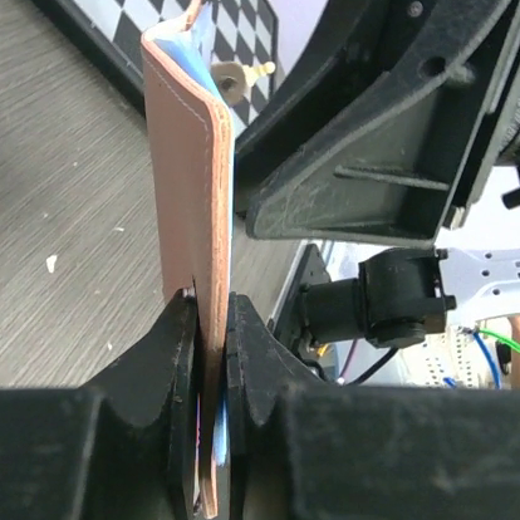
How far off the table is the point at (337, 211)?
Its height is 17.2 cm.

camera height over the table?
The camera is at 22.5 cm.

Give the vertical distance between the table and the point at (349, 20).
Its height is 18.6 cm.

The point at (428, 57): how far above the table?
Its height is 21.1 cm.

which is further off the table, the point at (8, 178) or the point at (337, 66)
The point at (337, 66) is higher.

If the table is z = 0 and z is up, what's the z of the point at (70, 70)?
It's 0.0 cm up.

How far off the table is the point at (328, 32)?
Its height is 17.8 cm.

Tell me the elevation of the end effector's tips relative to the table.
The drop is 14.7 cm.

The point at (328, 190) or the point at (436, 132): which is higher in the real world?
The point at (436, 132) is higher.

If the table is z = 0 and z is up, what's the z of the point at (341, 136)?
It's 18.2 cm up.

